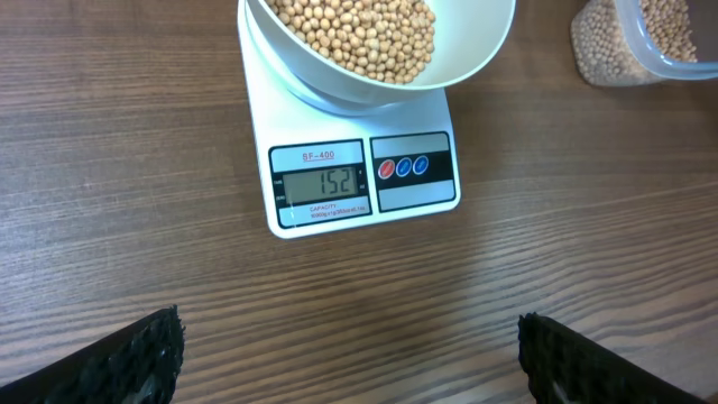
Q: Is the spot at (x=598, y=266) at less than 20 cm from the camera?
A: nope
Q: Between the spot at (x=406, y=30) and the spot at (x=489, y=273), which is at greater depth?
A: the spot at (x=489, y=273)
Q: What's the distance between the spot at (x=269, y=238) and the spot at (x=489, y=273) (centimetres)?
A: 18.4 cm
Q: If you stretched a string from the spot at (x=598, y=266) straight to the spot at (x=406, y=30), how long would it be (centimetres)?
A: 28.5 cm
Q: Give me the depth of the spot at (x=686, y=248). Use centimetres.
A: 39.3 cm
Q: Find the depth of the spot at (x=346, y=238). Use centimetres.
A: 27.2 cm
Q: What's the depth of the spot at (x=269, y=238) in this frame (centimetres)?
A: 25.5 cm
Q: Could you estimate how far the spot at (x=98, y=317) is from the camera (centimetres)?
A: 21.6 cm
